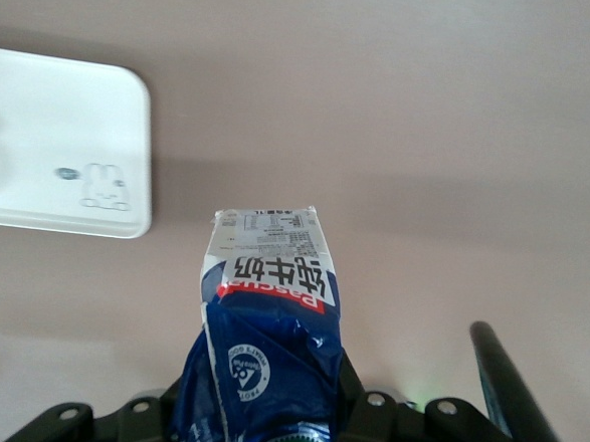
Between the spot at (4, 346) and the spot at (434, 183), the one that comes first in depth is the spot at (434, 183).
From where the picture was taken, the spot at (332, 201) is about 51.9 centimetres away.
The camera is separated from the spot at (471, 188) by 51.4 centimetres.
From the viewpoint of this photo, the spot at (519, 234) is 54.8 centimetres away.
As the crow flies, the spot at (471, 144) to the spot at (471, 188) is 6.1 centimetres.
